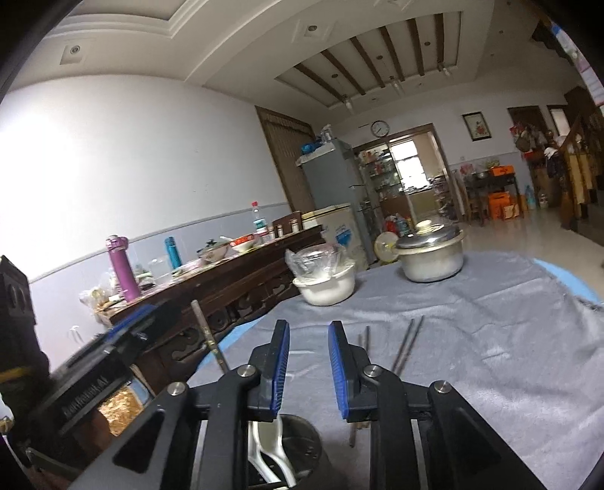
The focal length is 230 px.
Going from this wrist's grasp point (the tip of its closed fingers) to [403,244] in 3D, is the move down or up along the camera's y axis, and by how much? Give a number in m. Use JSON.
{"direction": "up", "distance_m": 0.093}

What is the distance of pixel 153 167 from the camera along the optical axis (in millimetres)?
1362

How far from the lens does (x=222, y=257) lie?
3.279 ft

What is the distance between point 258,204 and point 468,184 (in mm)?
3573

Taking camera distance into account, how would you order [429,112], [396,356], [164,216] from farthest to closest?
[429,112] > [164,216] > [396,356]

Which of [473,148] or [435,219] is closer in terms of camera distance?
[473,148]

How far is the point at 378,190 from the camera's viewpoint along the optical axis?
4.483 meters

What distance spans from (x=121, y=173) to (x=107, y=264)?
0.651 m

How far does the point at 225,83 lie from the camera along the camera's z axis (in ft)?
6.290

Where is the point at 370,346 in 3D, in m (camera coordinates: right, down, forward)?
(0.110, 0.139, 0.375)

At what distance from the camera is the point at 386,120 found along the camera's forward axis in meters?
3.828

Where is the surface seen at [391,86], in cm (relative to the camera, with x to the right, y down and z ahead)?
(149.4, -316.7, 296.5)

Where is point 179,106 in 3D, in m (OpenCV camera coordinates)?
(-1.199, -1.502, 1.557)

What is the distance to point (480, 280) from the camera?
42.1cm

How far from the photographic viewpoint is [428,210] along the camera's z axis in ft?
14.572

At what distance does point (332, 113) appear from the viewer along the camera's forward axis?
3722 mm

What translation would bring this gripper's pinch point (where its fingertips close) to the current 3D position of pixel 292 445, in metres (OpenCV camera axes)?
(-0.012, 0.102, 0.010)

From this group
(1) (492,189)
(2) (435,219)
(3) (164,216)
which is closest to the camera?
(3) (164,216)

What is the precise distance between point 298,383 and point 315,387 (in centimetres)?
3.6

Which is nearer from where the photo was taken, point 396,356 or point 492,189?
point 396,356

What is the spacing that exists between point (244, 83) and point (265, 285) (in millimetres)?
2637

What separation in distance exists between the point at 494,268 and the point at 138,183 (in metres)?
1.942

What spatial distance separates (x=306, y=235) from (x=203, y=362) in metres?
0.701

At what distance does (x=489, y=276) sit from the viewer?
417 millimetres

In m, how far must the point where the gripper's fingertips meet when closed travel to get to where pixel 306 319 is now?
0.461

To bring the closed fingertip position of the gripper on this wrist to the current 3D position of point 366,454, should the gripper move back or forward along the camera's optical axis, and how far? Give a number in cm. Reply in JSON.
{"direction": "forward", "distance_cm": 4.6}

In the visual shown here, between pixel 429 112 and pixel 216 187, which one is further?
pixel 429 112
